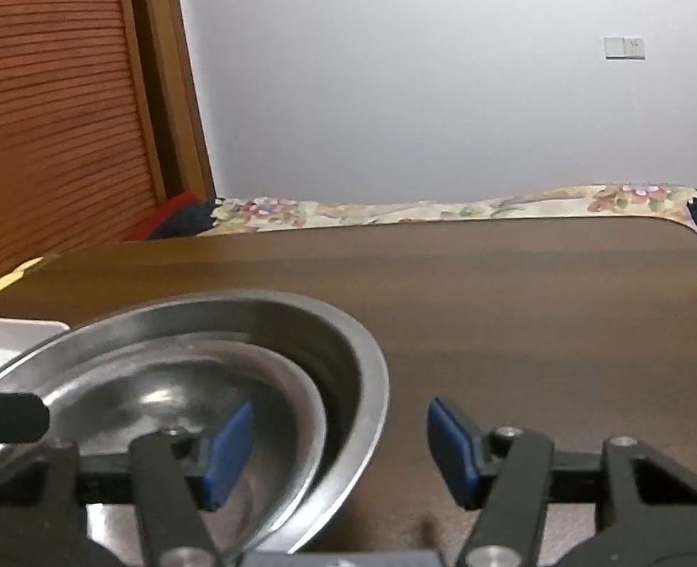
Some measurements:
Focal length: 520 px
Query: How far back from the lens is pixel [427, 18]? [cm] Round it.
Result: 197 centimeters
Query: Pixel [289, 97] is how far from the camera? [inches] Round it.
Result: 91 inches
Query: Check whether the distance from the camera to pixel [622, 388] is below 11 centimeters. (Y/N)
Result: N
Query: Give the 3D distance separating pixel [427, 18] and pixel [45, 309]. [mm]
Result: 2009 millimeters
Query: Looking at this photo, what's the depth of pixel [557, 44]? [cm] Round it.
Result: 184 centimeters
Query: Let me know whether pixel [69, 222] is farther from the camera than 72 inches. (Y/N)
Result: N
